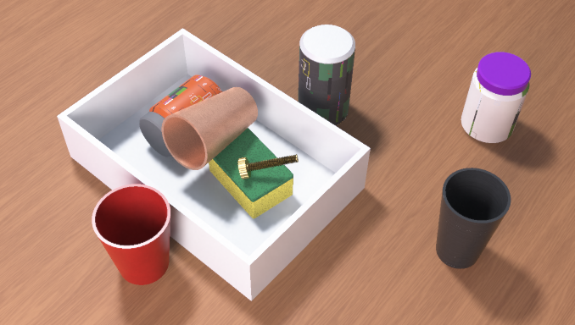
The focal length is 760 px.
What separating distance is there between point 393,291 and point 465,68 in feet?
1.21

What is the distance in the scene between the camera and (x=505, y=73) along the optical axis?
893mm

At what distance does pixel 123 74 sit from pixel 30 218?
200 mm

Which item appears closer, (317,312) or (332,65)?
(317,312)

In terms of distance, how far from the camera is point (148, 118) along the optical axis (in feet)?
2.94

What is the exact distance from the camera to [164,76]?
38.89 inches

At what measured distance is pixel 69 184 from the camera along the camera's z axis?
91.5 cm

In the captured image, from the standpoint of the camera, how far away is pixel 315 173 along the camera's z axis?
925mm

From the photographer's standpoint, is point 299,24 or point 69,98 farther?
point 299,24

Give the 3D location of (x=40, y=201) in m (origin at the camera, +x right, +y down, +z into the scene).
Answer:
(-0.289, 0.046, 0.898)

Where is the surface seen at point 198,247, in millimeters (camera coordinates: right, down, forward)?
(-96, 92, 830)

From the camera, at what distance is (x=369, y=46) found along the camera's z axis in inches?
42.00

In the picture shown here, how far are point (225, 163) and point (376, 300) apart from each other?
9.05 inches

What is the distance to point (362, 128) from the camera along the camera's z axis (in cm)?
97.4

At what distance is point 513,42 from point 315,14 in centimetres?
28.6

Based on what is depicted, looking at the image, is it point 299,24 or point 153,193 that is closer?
point 153,193

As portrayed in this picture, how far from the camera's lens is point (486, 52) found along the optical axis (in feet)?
3.48
